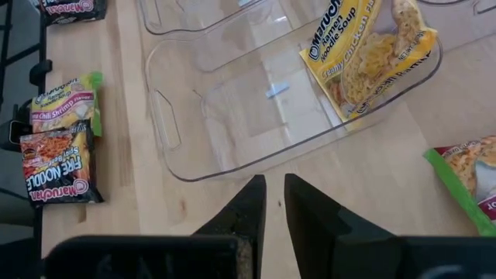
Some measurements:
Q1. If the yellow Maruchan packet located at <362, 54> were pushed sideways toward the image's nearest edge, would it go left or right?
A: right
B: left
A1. A

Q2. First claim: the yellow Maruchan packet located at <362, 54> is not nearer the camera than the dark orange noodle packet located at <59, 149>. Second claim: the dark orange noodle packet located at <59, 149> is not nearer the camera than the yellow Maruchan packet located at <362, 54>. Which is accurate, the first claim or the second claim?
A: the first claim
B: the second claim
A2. B

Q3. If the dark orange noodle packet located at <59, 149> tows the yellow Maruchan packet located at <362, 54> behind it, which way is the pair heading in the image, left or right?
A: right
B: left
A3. B

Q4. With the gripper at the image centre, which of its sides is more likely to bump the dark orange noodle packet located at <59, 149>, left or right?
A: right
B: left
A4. B

